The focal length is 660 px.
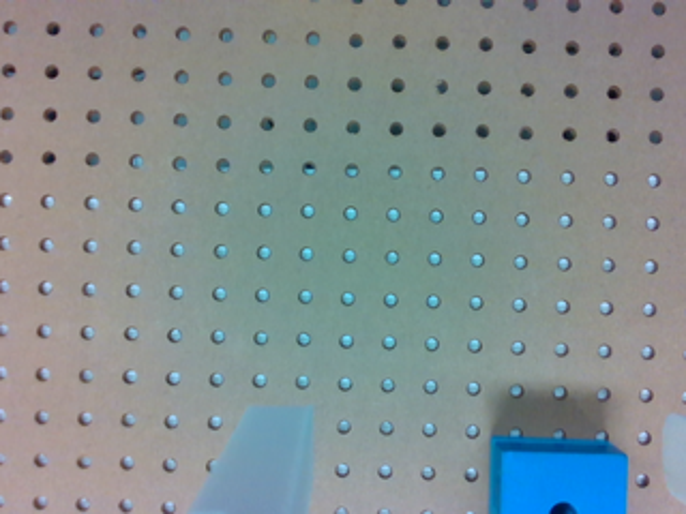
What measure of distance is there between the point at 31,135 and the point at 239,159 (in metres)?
0.122

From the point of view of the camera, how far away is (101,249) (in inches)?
15.27

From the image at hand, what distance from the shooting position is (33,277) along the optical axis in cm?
38.8

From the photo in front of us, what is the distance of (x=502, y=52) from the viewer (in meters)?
0.389

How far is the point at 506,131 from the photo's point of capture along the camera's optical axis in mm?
389

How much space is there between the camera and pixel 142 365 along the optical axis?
388mm

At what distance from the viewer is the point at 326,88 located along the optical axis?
388 mm

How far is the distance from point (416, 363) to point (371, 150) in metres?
0.128

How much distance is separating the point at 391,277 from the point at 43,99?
0.228m

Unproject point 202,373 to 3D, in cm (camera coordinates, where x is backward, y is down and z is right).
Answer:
(-38.8, 7.0, -8.4)

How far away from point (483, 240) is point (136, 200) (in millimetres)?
206

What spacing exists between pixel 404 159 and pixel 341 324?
10.4 centimetres

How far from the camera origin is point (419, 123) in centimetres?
38.8

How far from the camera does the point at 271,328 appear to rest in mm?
388

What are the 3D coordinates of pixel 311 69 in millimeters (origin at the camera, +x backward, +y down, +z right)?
(-388, -109, -19)

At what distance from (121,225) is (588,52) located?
0.960 ft

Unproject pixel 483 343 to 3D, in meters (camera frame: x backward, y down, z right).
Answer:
(-0.389, 0.052, 0.082)

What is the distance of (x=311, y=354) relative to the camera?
0.388 m
